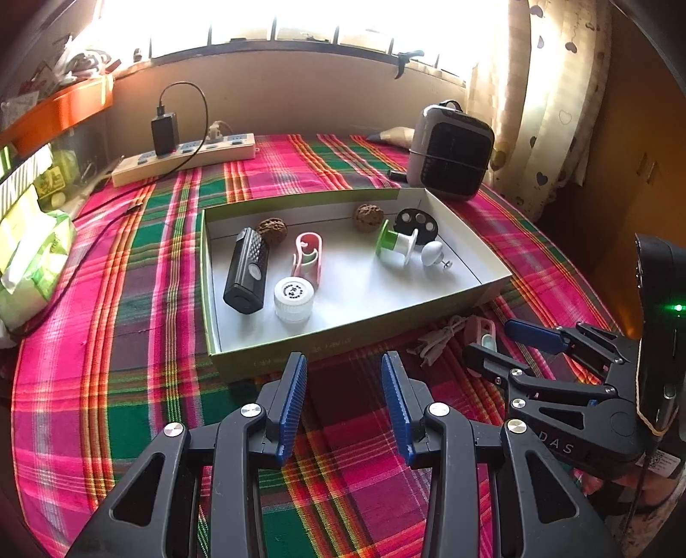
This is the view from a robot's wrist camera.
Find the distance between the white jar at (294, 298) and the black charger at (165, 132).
14.6 in
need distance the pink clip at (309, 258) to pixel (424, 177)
8.7 in
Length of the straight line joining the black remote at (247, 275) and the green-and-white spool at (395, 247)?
5.0 in
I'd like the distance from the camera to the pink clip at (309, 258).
8.1 in
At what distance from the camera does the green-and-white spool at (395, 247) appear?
8.8 in
